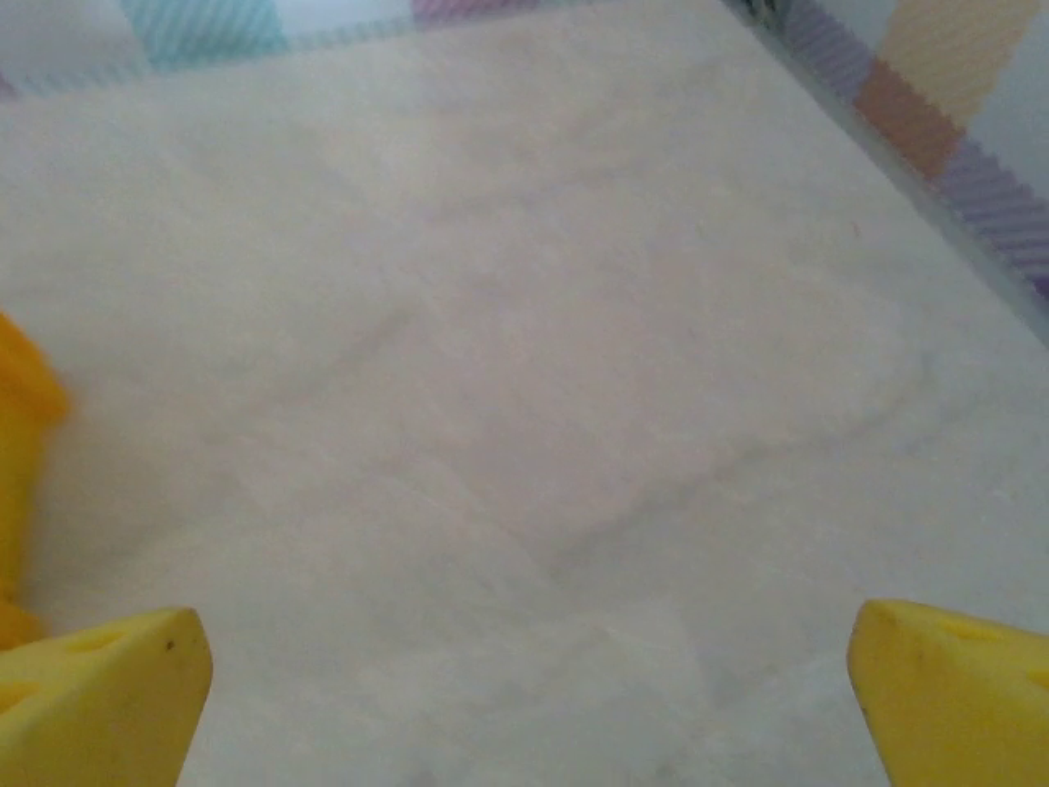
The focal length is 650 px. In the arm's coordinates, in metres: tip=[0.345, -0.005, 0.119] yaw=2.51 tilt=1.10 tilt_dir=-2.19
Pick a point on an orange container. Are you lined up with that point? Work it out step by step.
Orange container: pixel (35, 402)
Spot straight below the gripper: (539, 750)
Error right in the picture ≈ -0.178 m
Error up in the picture ≈ 0.108 m
Picture right, in the arm's axes = (cos(yaw), sin(yaw)) = (cos(2.51), sin(2.51)) = (-0.807, 0.590)
Picture up, in the arm's axes = (-sin(yaw), cos(yaw)) = (-0.590, -0.807)
Move = error right × picture right + error up × picture up = -0.178 × (-0.807, 0.590) + 0.108 × (-0.590, -0.807) = (0.080, -0.192) m
New position = tip + move = (0.345, -0.005) + (0.080, -0.192) = (0.425, -0.197) m
Distance to move = √(0.080² + (-0.192)²) = 0.208 m
Lined up (within 0.02 m)? 0.208 ≥ 0.02, so no
